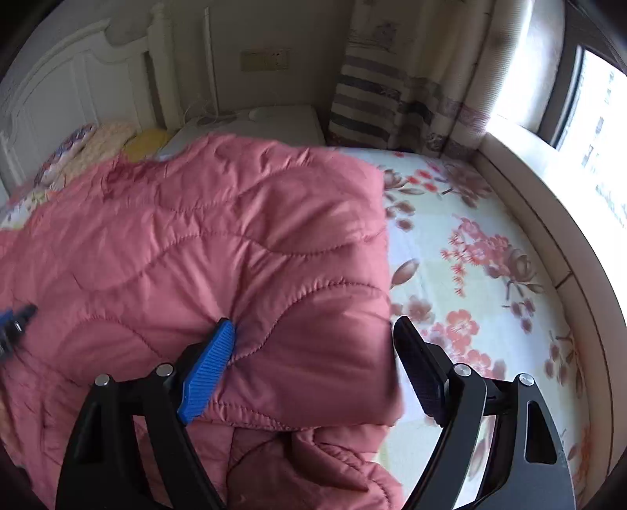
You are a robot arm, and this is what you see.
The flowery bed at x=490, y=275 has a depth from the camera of one hundred seventy-four millimetres.
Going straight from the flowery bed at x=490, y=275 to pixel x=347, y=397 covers one hundred seventy-six millimetres.
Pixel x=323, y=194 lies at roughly one hundred forty-two millimetres from the camera.
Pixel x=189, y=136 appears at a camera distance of six hundred thirty-nine millimetres.
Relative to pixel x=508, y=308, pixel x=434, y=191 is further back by eighty-seven millimetres.
